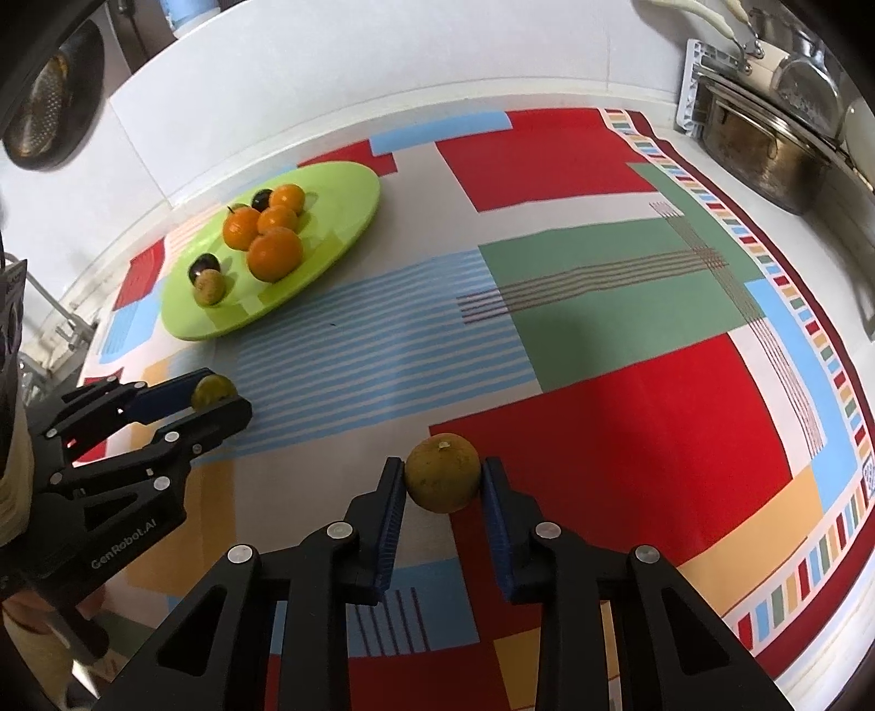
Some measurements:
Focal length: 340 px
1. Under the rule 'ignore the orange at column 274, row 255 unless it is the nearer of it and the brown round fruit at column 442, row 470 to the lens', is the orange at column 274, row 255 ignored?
yes
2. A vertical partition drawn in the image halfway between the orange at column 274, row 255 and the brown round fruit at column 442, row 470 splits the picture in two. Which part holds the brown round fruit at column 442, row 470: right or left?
right
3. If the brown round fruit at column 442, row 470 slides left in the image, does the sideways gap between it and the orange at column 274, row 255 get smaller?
yes
